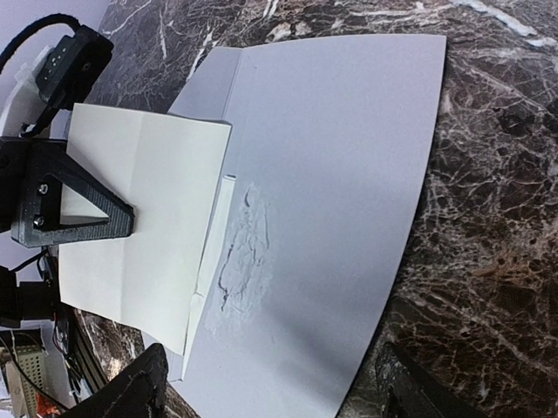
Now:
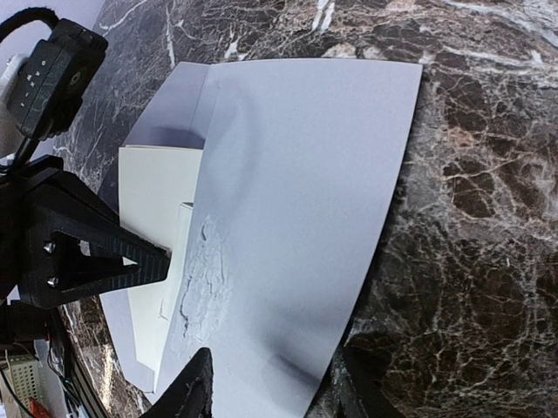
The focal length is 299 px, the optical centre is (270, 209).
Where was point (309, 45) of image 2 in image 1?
[260, 28]
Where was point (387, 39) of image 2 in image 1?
[312, 15]
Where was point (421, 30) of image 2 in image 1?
[335, 4]
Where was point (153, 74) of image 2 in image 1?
[150, 65]
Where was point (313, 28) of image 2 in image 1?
[263, 15]
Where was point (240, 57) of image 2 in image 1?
[213, 43]
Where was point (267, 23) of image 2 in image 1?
[233, 16]
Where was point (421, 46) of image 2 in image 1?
[334, 15]
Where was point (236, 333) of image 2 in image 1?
[206, 249]
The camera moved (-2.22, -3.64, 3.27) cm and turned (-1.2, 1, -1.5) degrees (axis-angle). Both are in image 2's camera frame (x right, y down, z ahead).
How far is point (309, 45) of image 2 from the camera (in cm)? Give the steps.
Same point in image 1: (260, 28)
Lens distortion: too large to triangulate
Estimated depth ≈ 11.4 cm
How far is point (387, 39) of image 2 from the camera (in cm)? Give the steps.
Same point in image 1: (312, 15)
Lens distortion: too large to triangulate
Estimated depth ≈ 9.3 cm
